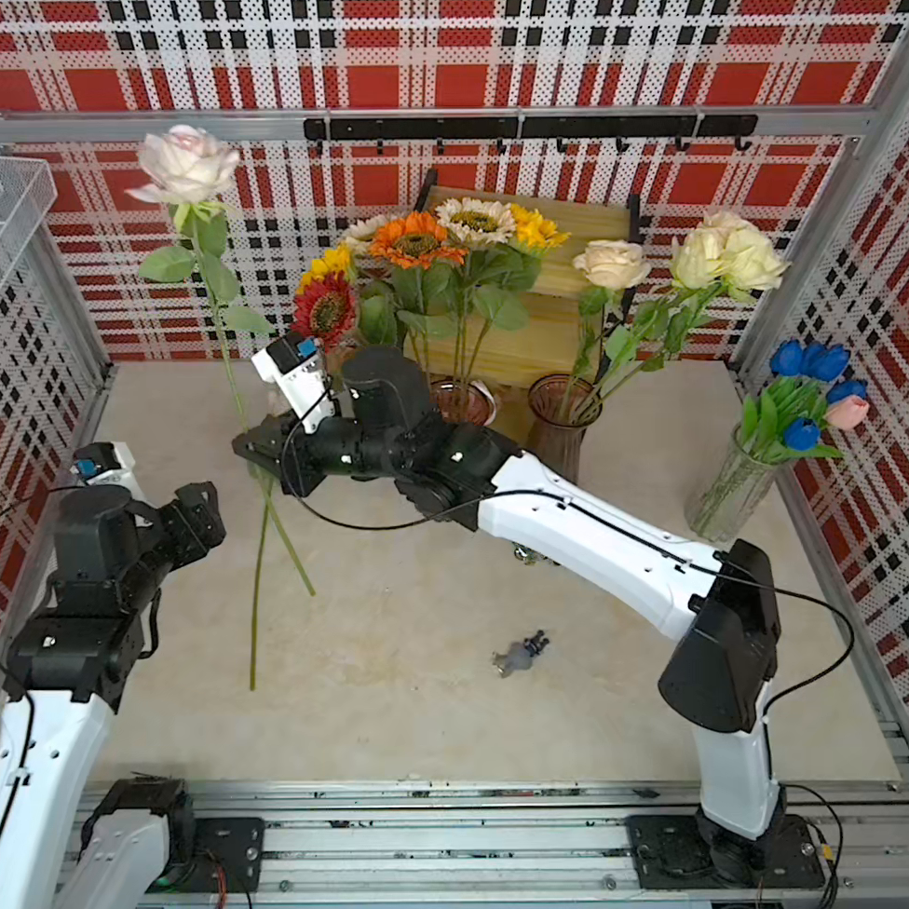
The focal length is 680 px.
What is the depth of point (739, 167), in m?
0.993
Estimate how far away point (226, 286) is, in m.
0.627
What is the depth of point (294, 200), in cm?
103.7
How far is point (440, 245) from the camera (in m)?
0.755
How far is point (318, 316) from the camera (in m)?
0.722
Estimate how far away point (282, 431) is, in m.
0.649
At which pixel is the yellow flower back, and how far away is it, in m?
(338, 257), 0.754 m
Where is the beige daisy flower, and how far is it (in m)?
(483, 227), 0.749 m
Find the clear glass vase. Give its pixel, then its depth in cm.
(746, 483), 90.3 cm
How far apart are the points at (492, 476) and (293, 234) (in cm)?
67.9
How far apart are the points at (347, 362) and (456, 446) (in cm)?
12.0
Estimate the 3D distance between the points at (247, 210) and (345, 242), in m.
0.315
